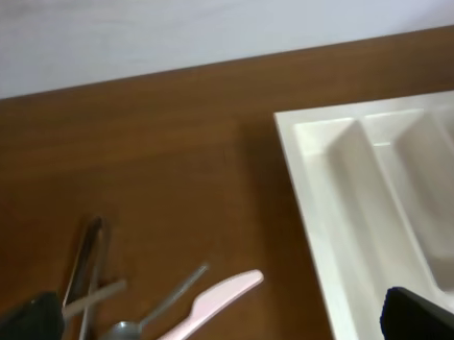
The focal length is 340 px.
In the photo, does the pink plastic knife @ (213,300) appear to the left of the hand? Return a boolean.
true
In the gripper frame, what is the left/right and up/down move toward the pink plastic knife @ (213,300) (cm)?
left 1 centimeter, down 17 centimeters
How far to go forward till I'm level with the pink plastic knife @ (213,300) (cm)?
18 centimeters
